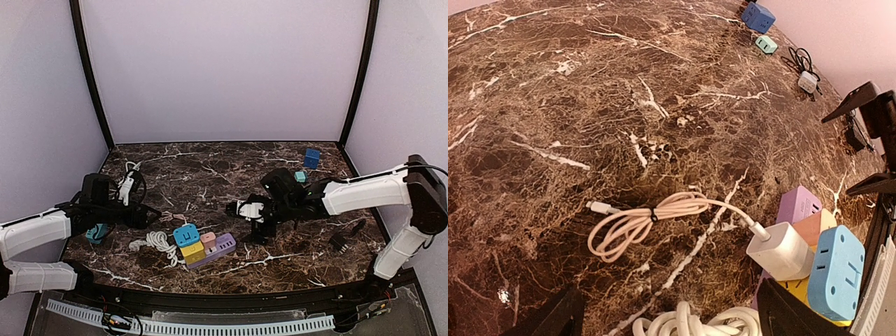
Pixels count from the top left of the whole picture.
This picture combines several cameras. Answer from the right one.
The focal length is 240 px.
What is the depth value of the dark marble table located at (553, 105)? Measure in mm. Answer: 231 millimeters
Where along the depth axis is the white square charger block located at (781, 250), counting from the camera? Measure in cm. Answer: 15.5 centimeters
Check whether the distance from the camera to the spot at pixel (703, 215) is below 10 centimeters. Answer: No
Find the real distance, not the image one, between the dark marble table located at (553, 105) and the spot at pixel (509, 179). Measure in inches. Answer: 3.6 inches
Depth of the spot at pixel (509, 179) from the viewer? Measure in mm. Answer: 182 millimeters
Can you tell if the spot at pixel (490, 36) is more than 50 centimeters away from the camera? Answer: No
